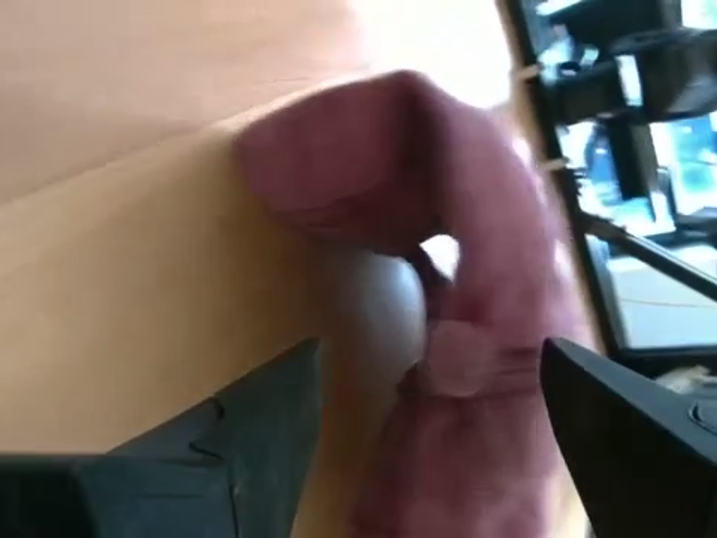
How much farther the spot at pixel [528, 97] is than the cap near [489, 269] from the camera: 39.5 cm.
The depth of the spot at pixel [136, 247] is 13.4 cm.
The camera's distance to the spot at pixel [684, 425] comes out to 6.3 cm.
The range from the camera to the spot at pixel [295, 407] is 8.4 cm.
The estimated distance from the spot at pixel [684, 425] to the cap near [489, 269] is 8.0 cm.
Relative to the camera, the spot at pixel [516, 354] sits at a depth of 14.0 cm.
